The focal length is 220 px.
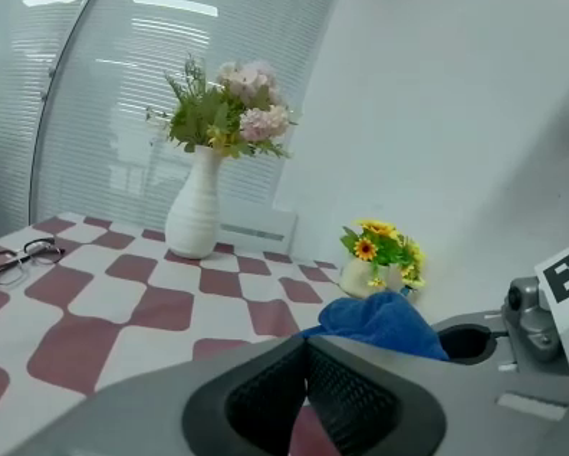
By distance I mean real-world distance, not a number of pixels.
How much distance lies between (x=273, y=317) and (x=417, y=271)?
31.8 cm

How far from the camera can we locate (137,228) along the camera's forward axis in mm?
444

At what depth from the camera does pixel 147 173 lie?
0.773 meters

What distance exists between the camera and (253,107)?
28.7 cm

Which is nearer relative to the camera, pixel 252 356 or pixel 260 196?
pixel 252 356

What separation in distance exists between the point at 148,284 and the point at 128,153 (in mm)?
741

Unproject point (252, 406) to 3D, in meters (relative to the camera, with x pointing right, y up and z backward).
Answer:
(-0.013, -0.064, -0.065)

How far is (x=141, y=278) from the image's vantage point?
0.273 meters

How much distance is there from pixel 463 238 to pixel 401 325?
0.389 meters

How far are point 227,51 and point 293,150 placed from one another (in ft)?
1.655

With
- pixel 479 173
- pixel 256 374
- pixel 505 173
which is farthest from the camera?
pixel 479 173

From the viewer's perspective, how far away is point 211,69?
747mm

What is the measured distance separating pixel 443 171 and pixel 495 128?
158 millimetres

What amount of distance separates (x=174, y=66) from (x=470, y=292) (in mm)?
1182

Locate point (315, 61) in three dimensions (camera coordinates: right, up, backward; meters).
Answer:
(0.122, 0.737, -0.814)

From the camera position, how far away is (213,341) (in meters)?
0.203

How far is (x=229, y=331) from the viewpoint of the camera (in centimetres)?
22.6

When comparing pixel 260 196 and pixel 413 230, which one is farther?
pixel 260 196

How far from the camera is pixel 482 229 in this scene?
0.332m

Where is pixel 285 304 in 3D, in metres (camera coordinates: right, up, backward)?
(0.000, -0.115, -0.317)

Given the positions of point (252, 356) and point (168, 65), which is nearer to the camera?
point (252, 356)

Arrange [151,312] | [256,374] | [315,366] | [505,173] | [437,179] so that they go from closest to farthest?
1. [256,374]
2. [315,366]
3. [151,312]
4. [505,173]
5. [437,179]

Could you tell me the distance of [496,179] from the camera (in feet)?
1.032
